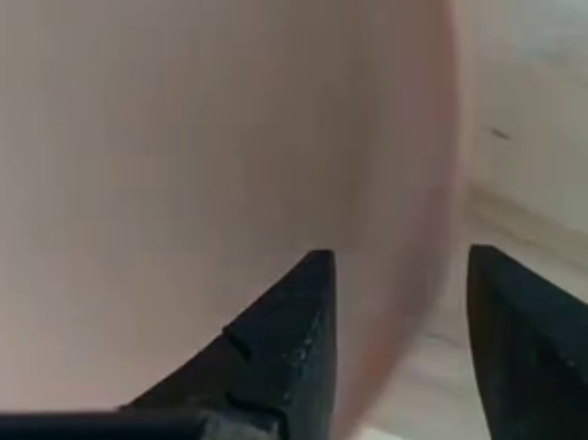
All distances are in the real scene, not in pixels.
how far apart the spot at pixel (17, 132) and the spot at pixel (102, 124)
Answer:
0.6 inches
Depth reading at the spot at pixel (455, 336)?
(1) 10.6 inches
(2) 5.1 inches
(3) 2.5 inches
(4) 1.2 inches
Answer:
2
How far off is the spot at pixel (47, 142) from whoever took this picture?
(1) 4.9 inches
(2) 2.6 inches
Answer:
1
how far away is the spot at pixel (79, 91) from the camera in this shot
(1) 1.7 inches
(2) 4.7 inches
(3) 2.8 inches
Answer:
2
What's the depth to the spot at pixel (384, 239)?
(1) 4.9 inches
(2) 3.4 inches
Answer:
1
